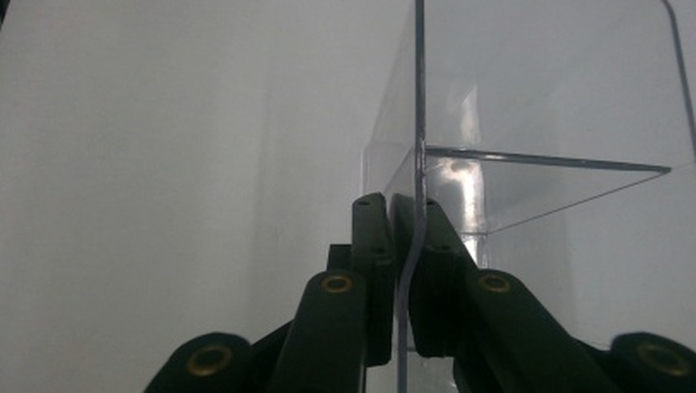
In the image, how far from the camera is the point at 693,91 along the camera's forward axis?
21.2cm

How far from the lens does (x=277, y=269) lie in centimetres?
16.5

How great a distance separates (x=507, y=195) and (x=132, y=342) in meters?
0.182

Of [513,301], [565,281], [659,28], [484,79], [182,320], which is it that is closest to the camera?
[513,301]

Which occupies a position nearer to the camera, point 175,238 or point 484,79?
point 175,238

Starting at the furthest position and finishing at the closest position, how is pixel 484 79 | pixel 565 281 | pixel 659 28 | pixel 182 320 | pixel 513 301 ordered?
1. pixel 659 28
2. pixel 484 79
3. pixel 565 281
4. pixel 182 320
5. pixel 513 301

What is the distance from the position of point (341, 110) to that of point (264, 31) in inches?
2.30

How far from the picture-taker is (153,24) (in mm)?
187

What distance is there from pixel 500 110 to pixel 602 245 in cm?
8.6

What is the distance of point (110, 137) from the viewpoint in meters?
0.171

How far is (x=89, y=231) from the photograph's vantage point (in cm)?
16.1

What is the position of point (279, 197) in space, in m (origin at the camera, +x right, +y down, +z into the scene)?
(-0.032, 0.000, 0.173)

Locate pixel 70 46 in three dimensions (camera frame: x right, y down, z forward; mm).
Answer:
(-134, -72, 180)

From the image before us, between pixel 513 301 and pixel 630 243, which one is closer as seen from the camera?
pixel 513 301

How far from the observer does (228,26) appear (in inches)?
7.54

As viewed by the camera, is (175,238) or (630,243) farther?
(630,243)

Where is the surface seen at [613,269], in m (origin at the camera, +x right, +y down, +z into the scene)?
(0.131, 0.036, 0.181)

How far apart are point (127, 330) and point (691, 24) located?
0.347 m

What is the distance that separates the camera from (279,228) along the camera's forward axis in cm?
17.0

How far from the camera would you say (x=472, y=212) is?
0.594ft

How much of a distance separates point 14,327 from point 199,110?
11.7cm

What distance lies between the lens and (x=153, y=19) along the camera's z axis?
7.40 inches

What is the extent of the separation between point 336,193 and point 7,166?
145 millimetres
